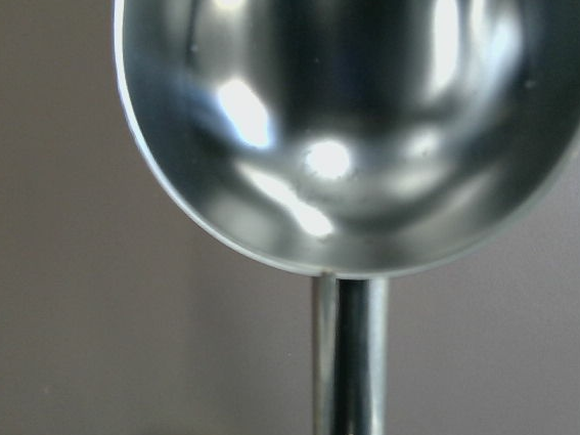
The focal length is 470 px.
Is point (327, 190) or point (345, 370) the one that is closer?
point (345, 370)

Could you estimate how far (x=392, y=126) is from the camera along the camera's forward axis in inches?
5.61

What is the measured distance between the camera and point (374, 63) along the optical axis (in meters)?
0.14

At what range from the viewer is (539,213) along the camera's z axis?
342 millimetres

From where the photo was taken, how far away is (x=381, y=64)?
0.14 metres

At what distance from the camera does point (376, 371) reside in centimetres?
10.3

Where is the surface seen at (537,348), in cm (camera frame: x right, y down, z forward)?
(18.9, 10.0, 35.7)

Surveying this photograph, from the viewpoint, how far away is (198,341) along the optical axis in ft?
1.12

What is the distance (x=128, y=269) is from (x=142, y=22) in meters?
0.24

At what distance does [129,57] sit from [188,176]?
1.29 inches

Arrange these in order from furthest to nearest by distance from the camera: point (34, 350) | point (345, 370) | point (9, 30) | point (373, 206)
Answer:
point (34, 350)
point (9, 30)
point (373, 206)
point (345, 370)

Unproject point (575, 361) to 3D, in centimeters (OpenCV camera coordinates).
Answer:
(22.1, 11.2, 36.0)

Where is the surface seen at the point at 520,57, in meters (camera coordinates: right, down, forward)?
(0.066, -0.046, 0.134)

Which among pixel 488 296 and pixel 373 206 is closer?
pixel 373 206

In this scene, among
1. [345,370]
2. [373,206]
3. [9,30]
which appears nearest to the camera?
[345,370]

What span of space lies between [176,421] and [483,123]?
1.024 feet

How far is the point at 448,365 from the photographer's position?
35.5cm

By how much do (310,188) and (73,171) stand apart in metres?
0.24

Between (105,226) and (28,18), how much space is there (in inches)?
5.58

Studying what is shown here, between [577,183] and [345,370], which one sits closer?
[345,370]

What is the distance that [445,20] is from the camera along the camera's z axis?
13.6 cm

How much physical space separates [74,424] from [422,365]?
261 mm

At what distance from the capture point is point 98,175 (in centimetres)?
32.3
